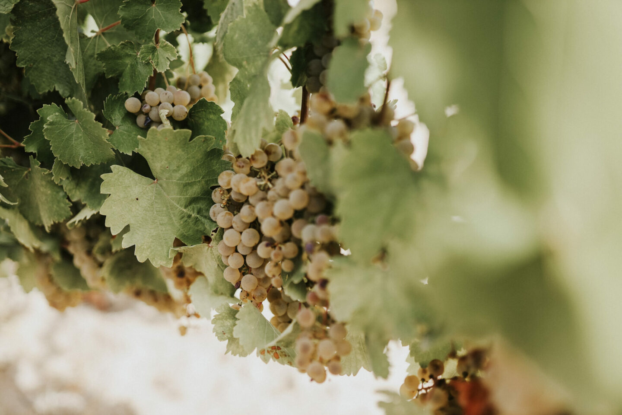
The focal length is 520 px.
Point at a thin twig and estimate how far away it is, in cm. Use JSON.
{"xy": [189, 49], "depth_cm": 48.3}
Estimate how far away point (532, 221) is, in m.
0.24
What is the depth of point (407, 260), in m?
0.27
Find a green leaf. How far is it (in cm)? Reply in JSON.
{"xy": [165, 194], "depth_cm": 38.7}
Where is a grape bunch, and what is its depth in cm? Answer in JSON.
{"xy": [280, 247], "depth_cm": 31.5}
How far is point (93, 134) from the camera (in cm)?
39.8
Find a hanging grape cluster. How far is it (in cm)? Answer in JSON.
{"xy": [170, 100], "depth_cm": 40.7}
